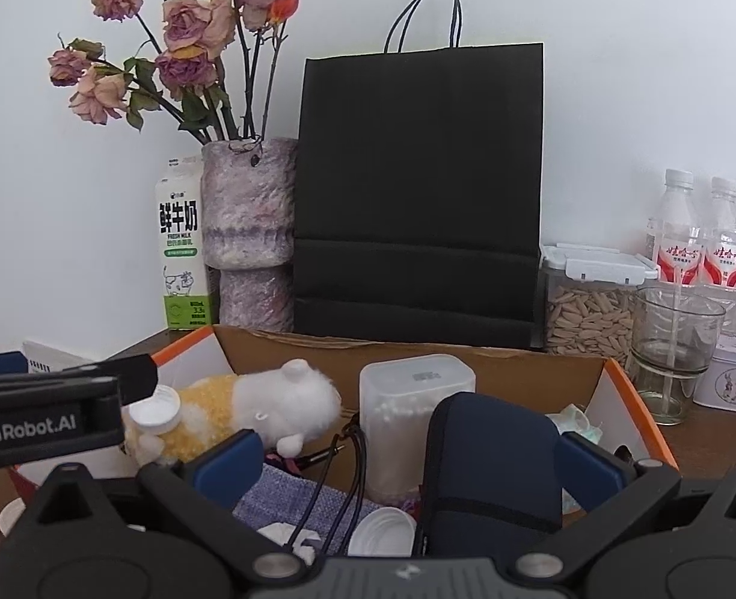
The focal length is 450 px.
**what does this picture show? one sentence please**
a robot gripper's view of an open box full of assorted items on a table, with flowers, a paper bag, and food and drink containers behind it.

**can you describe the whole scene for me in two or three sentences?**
an open cardboard box with orange edges sits in front of the gripper, holding a white and yellow plush toy, a translucent container, a dark blue case, a black cord and some white lids. behind it are a black paper bag, a textured vase of drying pink flowers and a milk carton. on the right there's a clear tub of striped seeds or nuts, a glass and some plastic bottles.

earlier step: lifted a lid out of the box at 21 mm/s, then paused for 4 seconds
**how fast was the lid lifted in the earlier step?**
it was lifted at 21 mm/s.

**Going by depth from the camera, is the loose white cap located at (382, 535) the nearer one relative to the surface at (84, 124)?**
yes

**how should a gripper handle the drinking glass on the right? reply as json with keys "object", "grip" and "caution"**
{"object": "drinking glass", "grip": "close gently around the sides and keep it upright", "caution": "it can break or slip, so avoid squeezing hard or bumping the things next to it"}

